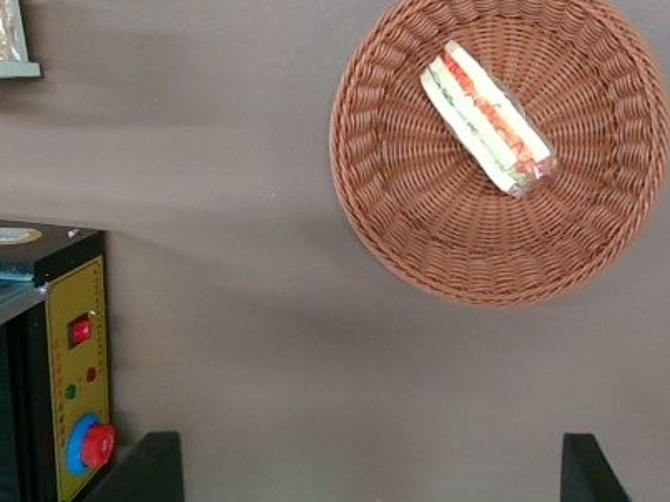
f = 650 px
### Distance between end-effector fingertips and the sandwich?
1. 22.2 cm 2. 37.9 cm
2

